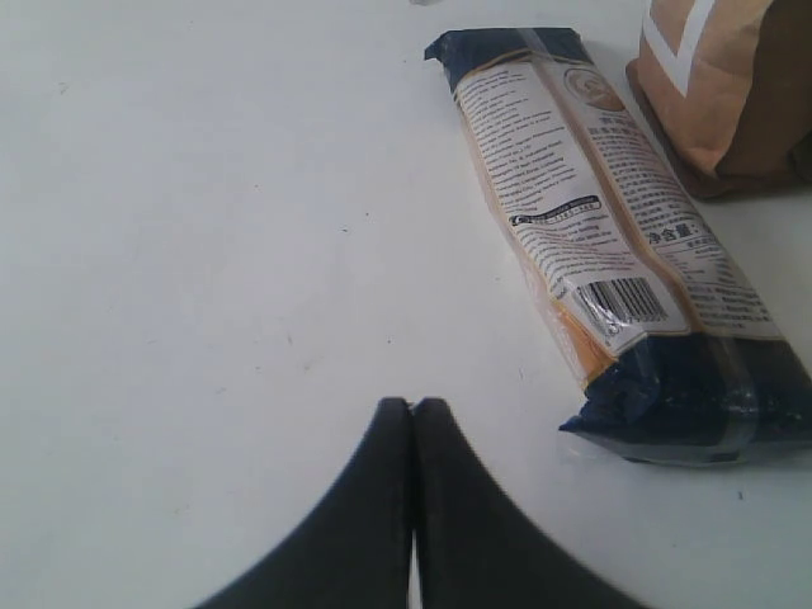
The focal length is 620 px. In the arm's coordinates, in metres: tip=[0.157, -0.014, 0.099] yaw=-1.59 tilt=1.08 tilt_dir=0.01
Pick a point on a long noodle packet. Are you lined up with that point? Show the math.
Long noodle packet: at (596, 240)
Going straight down, the gripper lands: below the picture
Error right in the picture ≈ 0.073 m
Error up in the picture ≈ 0.124 m
Picture right, in the arm's axes = (cos(yaw), sin(yaw)) = (cos(-1.59), sin(-1.59)) = (-0.019, -1.000)
Picture up, in the arm's axes = (-sin(yaw), cos(yaw)) = (1.000, -0.019)
Move = error right × picture right + error up × picture up = 0.073 × (-0.019, -1.000) + 0.124 × (1.000, -0.019) = (0.123, -0.075) m
New position = tip + move = (0.157, -0.014) + (0.123, -0.075) = (0.280, -0.089) m
Distance to move = √(0.123² + (-0.075)²) = 0.144 m
Lined up (within 0.02 m)? 0.144 ≥ 0.02, so no
